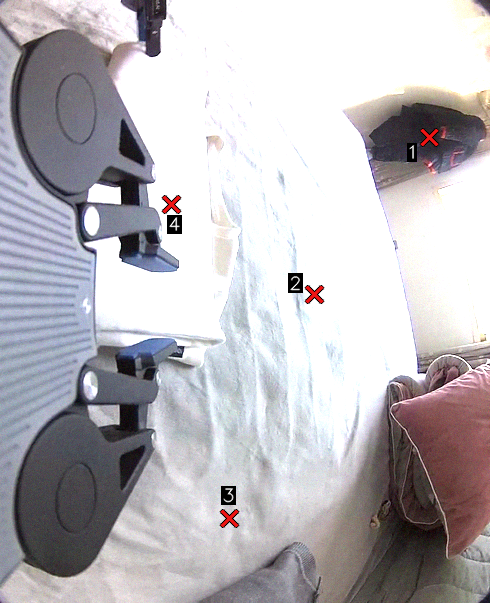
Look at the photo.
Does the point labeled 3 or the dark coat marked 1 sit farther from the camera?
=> The dark coat marked 1.
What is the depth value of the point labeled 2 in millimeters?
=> 429 mm.
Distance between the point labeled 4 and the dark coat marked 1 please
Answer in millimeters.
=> 2449 mm.
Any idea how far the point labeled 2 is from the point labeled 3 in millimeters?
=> 334 mm.
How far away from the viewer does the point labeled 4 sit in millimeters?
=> 227 mm.
